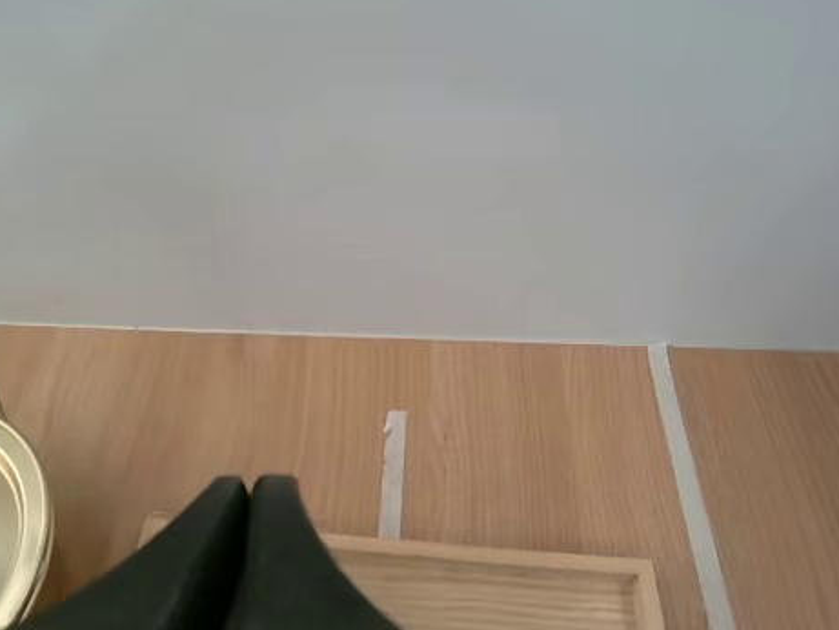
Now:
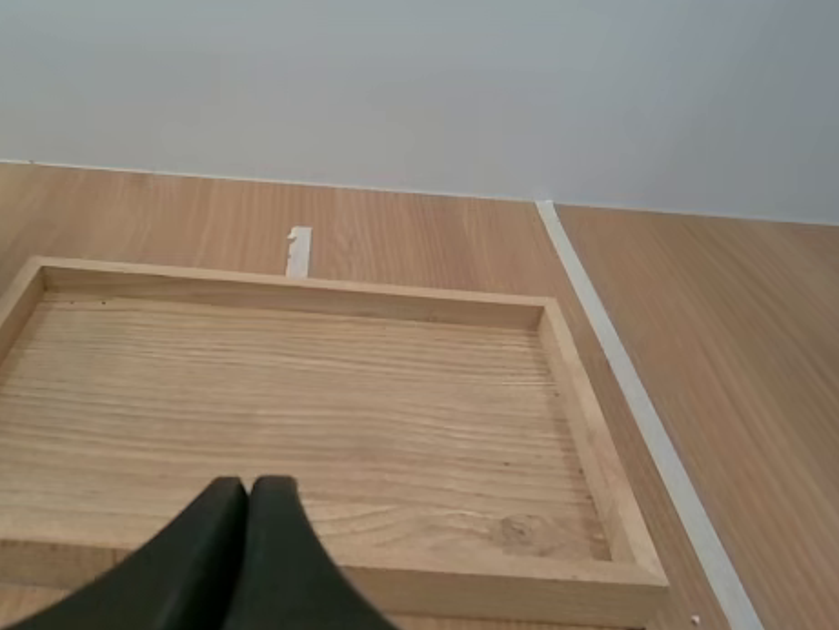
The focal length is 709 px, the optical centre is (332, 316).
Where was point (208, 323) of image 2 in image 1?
hidden
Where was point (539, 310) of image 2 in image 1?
[633, 577]
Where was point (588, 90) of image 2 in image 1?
[710, 257]
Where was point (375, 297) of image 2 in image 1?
[465, 562]
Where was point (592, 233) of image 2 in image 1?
[709, 397]
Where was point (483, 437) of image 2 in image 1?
out of view
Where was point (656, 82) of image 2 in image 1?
[794, 247]
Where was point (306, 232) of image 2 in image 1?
[401, 419]
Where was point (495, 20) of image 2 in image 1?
[600, 206]
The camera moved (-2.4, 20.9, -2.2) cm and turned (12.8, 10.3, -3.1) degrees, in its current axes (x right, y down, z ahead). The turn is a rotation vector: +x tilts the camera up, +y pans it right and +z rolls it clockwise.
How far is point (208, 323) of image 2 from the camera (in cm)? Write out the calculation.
Match in image 1: hidden, so can't triangulate
Estimated depth ≈ 33.6 cm
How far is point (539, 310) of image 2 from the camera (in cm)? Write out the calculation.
Match in image 1: (633, 577)
Lens distortion: small
Without the rotation = (633, 577) rotated by (-12.8, -10.3, 3.1) degrees = (498, 768)
Shift in y = 768 - 310 = 458 px
Pixels from centre = 768 - 316 = 452 px
Depth = (focal length × move down - pixels from centre × move ahead) / shift = (709 × 20.9 - 452 × (-2.2)) / 458 = (14818.1 - (-994.4)) / 458 = 15812.5 / 458 = 34.5 cm
